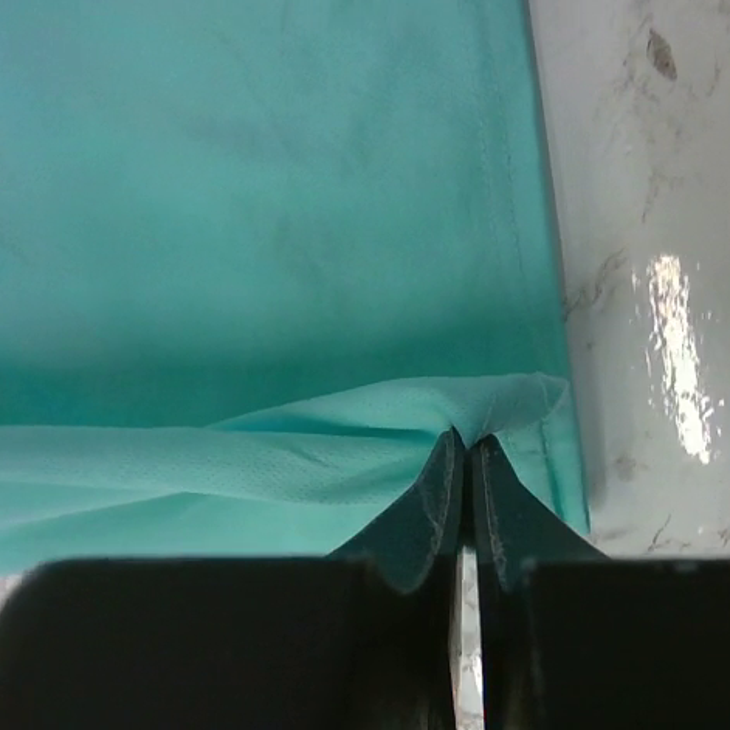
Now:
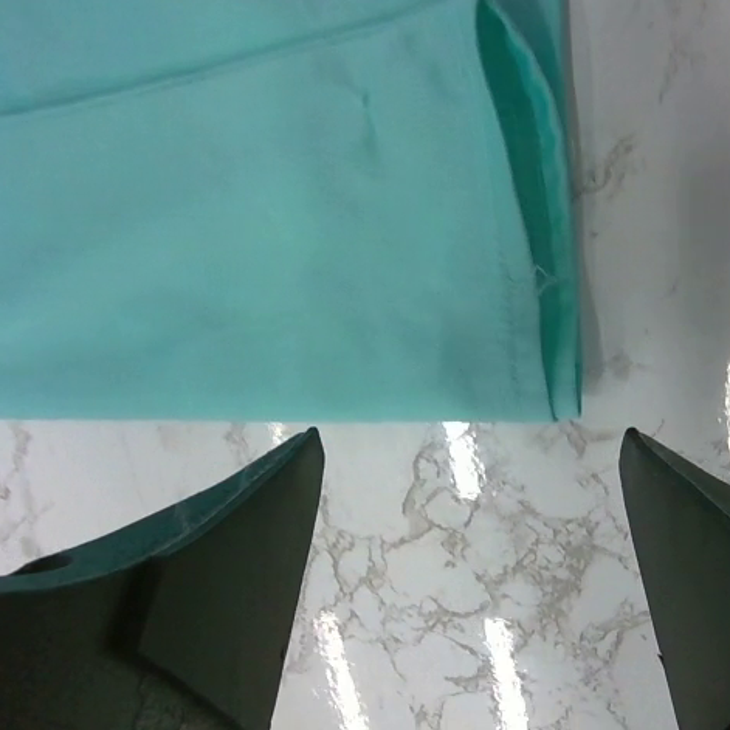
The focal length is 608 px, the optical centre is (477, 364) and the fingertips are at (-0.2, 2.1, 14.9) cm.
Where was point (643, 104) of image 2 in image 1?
[628, 224]
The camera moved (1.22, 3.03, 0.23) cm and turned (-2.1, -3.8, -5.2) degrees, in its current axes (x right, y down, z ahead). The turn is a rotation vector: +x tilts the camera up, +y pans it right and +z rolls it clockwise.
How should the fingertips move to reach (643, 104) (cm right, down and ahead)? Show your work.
In image 1: (628, 224)
Lens distortion: small
With the camera's turn undone = (628, 224) rotated by (2.1, 3.8, 5.2) degrees = (687, 214)
Shift in y = 214 - 104 = 110 px
Pixels from centre = 214 - 364 = -150 px
Depth = (focal length * move down - pixels from centre * move ahead) / shift = (608 * 3.03 - (-150) * 0.23) / 110 = (1842.24 - (-34.5)) / 110 = 1876.74 / 110 = 17.1 cm
Right of the camera = (x - centre x) * depth / focal length = (643 - 477) * 17.1 / 608 = 4.7 cm
Down from the camera = (y - centre y) * depth / focal length = (104 - 364) * 17.1 / 608 = -7.3 cm
Offset = (right, down, depth) - fingertips = (4.7, -7.3, 17.1) - (-0.2, 2.1, 14.9) = (4.9, -9.4, 2.2) cm
If I closed now, would that point be between the fingertips? no
